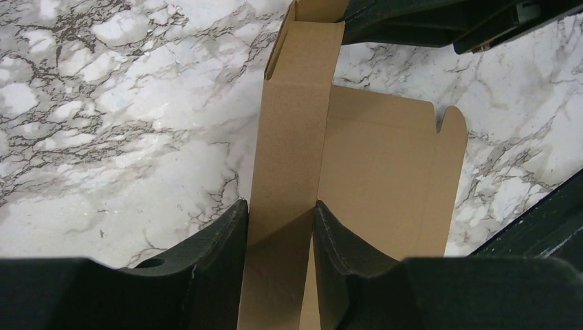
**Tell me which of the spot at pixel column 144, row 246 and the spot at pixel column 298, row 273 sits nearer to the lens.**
That's the spot at pixel column 298, row 273.

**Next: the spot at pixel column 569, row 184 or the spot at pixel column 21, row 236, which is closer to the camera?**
The spot at pixel column 21, row 236.

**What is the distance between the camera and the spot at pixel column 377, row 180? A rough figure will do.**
About 29 centimeters from the camera.

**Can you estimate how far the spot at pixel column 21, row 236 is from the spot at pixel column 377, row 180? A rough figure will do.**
30 centimeters

